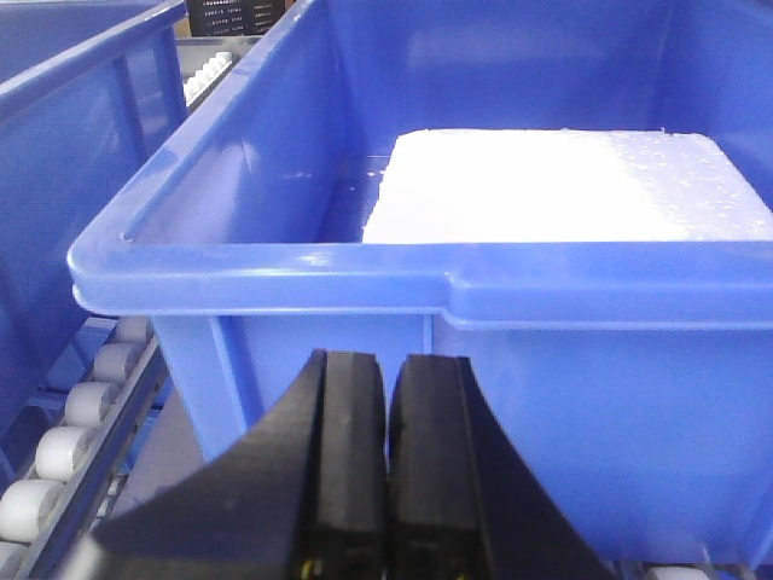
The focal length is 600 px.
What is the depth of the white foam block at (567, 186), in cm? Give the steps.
Real span ~ 24.1 cm
Edge pixels: (379, 186), (751, 186)
Span in pixels = 751 - 379 = 372 px
Depth = focal length * real span / span in pixels = 600 * 24.1 / 372 = 38.9 cm
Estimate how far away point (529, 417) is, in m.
0.20
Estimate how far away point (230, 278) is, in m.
0.17
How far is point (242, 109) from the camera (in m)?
0.29
